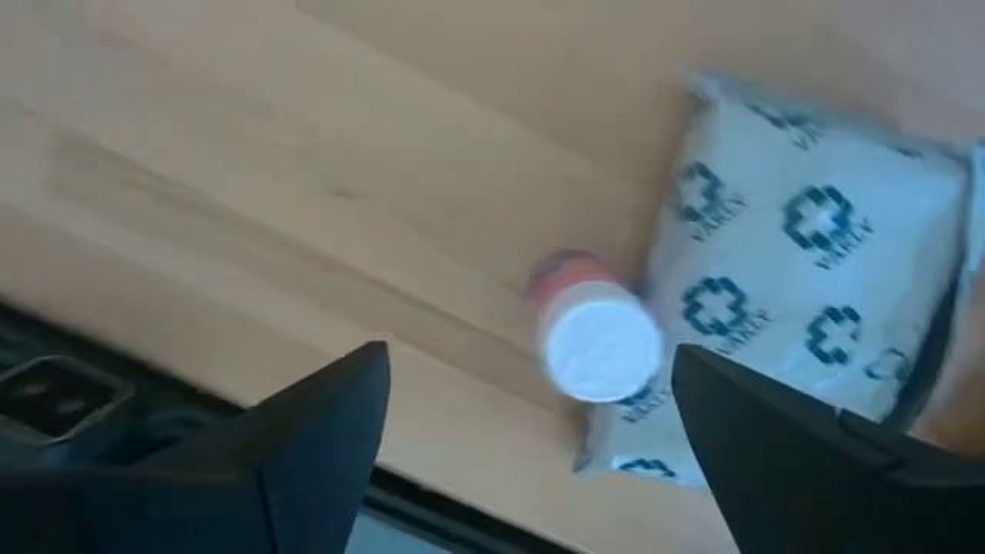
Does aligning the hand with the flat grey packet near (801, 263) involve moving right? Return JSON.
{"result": true}
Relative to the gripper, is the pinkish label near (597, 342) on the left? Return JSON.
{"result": false}
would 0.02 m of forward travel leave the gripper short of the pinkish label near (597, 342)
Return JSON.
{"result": true}
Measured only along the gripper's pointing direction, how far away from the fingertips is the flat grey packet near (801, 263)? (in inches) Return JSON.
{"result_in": 2.5}
